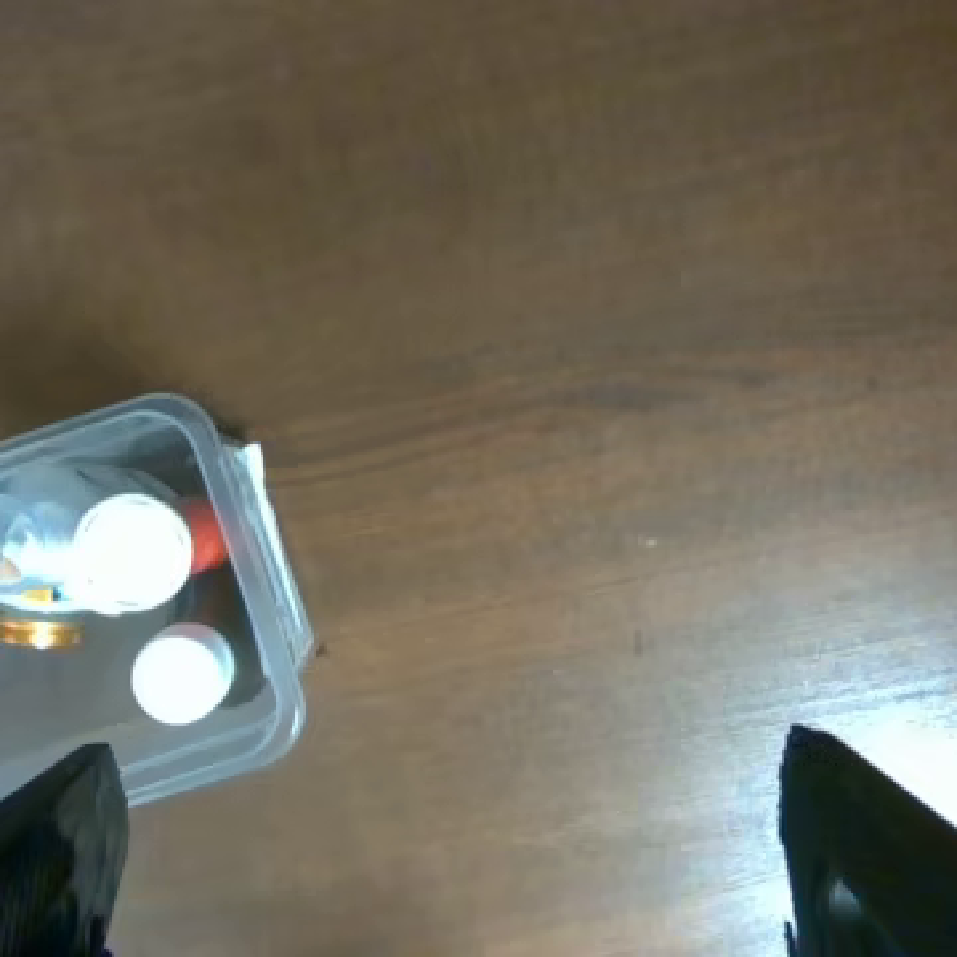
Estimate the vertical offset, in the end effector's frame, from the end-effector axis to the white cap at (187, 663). You'd move 9.9cm down.
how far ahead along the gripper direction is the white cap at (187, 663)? 15.5cm more.
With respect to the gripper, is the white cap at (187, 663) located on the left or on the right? It's left for the white cap at (187, 663).
